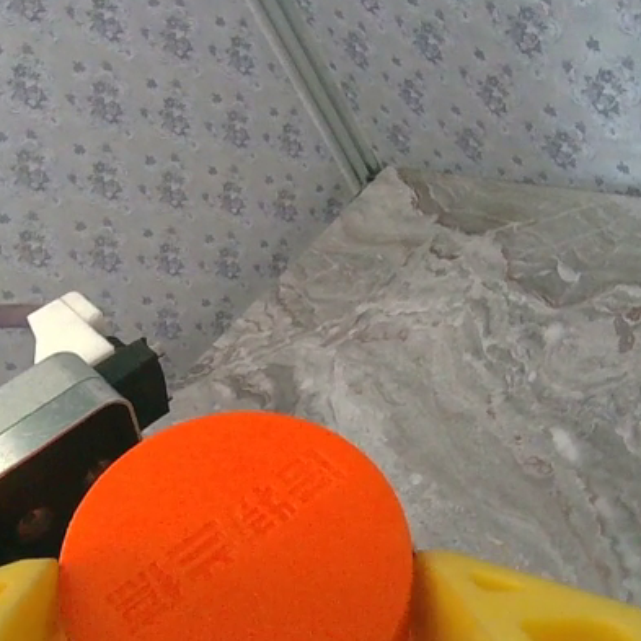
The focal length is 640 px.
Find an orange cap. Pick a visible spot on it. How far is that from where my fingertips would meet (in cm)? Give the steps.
Where the fingertips would meet: pixel (237, 586), depth ≈ 9.3 cm
Orange cap: pixel (237, 557), depth ≈ 8.7 cm
Ahead = object depth - fingertip depth = 8.7 - 9.3 = -0.6 cm
Right of the fingertips ≈ 0.0 cm
Down from the fingertips ≈ -0.7 cm
Straight-line distance = √(ahead² + right² + down²) = √((-0.6)² + 0.0² + (-0.7)²) = 0.9 cm
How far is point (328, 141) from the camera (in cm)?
88.2
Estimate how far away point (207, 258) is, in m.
0.848
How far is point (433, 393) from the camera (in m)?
0.567
